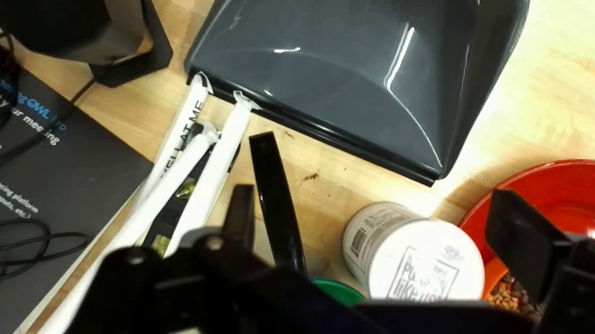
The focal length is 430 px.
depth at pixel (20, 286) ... 29.6 cm.
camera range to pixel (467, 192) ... 37.6 cm.
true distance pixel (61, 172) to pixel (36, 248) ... 5.7 cm.
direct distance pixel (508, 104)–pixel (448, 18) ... 9.3 cm.
